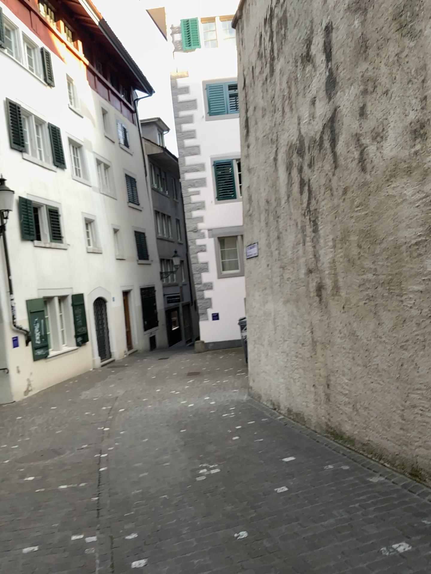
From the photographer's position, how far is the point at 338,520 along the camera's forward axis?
324 centimetres

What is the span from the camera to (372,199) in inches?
158

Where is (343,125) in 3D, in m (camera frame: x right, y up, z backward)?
(1.18, 1.43, -4.43)

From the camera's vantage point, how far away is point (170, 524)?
3.61m

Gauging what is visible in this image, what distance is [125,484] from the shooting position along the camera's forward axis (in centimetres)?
468

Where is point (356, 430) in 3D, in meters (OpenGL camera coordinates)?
(1.38, -1.45, -4.68)

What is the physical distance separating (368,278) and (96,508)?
3.08 meters

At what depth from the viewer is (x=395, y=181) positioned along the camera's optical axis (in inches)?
144

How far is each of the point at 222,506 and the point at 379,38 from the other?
3.90m

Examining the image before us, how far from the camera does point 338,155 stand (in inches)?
180

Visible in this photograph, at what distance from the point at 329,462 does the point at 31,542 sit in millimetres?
2581

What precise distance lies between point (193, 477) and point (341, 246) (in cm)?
266

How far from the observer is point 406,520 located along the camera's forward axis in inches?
123

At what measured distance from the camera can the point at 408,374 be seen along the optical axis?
3.70m

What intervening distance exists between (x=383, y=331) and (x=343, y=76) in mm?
2328

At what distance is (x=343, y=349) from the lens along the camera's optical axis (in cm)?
490

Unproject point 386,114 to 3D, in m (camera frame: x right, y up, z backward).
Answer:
(1.33, 1.29, -3.73)
